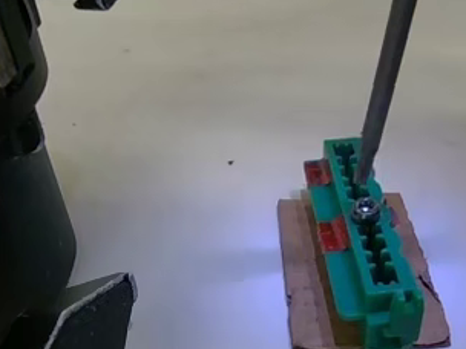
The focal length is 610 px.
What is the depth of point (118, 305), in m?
0.09
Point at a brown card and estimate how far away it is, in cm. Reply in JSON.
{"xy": [318, 332], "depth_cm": 10.6}
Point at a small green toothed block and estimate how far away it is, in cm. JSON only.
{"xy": [376, 288], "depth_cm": 9.5}
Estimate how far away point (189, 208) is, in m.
0.13
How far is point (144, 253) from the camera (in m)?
0.12
